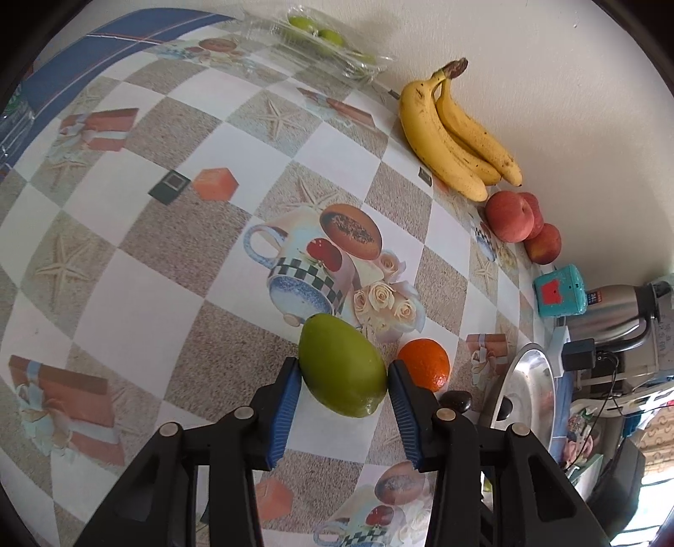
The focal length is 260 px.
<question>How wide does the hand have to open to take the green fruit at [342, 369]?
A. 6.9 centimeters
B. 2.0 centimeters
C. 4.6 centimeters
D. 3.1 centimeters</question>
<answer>C</answer>
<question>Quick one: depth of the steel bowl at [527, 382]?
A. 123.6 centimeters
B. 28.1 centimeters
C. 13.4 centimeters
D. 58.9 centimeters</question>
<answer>B</answer>
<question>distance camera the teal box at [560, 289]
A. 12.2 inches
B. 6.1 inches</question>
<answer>A</answer>
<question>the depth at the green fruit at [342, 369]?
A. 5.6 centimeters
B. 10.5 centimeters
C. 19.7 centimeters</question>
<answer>B</answer>
